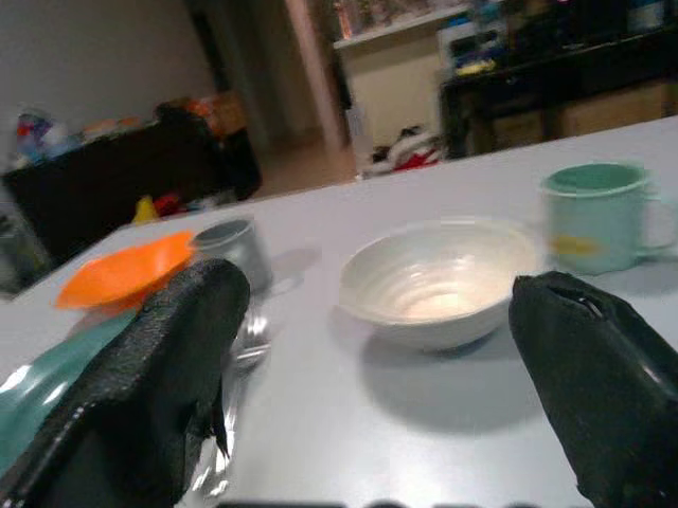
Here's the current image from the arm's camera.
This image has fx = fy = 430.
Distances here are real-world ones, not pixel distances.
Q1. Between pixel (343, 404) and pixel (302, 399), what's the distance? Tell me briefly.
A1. I'd say 1.5 inches.

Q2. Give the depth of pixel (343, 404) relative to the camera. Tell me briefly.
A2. The depth is 13.5 inches.

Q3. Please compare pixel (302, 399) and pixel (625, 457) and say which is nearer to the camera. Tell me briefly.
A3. Pretty sure it's pixel (625, 457).

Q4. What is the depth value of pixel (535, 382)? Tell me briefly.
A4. The camera is 3.5 inches from pixel (535, 382).

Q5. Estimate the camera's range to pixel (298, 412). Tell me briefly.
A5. Around 13.7 inches.

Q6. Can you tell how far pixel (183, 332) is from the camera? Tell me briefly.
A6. I'd say 2.7 inches.

